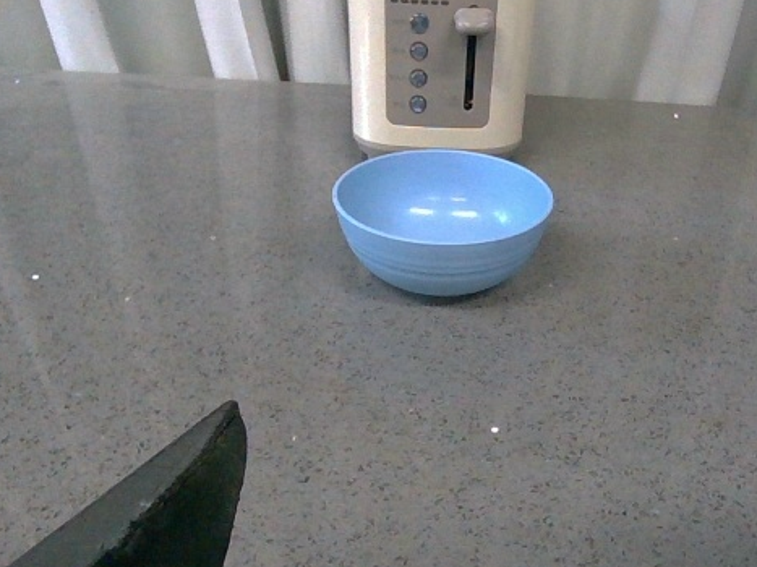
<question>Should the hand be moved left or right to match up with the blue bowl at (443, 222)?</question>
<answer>Easy: left.</answer>
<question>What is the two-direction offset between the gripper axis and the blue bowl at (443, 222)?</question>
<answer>It's 12 millimeters to the left and 118 millimeters down in the gripper's frame.</answer>
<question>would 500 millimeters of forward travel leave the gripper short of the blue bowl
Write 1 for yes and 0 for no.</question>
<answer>0</answer>
